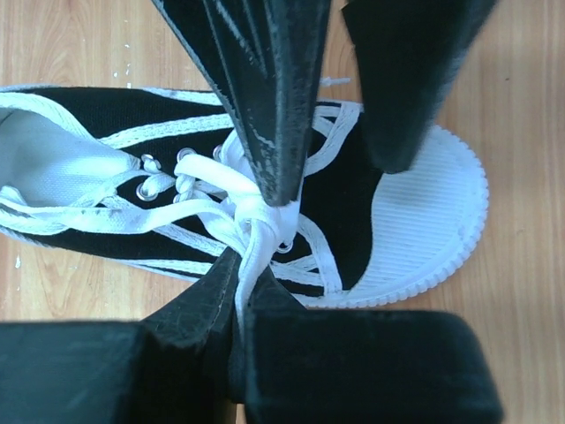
Query: Whether the shoe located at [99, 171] is to the gripper's right.
Result: no
Query: Along the approach direction, how far must the gripper still advance to reach the shoe? Measure in centimeters. Use a full sentence.
Result: Along the tool axis, the shoe sits beyond the tool tip by 4.0 centimetres.
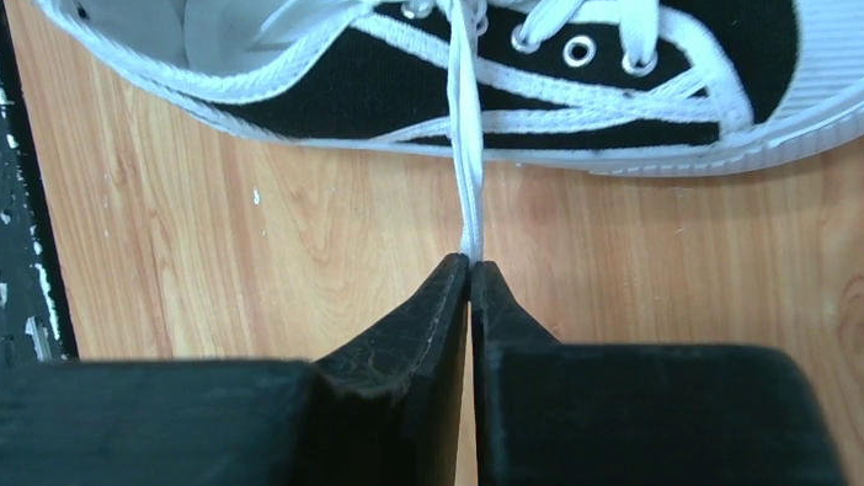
Query: Whether the shoe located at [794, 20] is to the gripper's right.
Result: yes
Query: Along the approach direction, how far must the gripper still advance to reach the shoe? Measure in centimeters. Use a full sentence.
Result: Along the tool axis, the shoe sits beyond the tool tip by 3.3 centimetres.
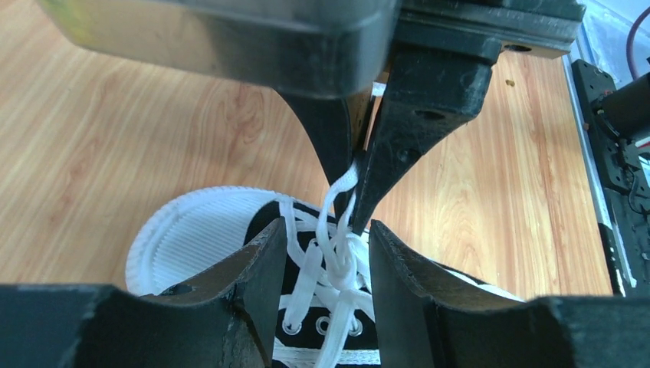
Query: Whether the shoe is to the gripper's right.
Result: no
Query: Along the approach direction, how far must the gripper still advance to reach the shoe? Measure in centimeters. Use a full sentence.
Result: Along the tool axis, the shoe sits beyond the tool tip by 1.2 centimetres.
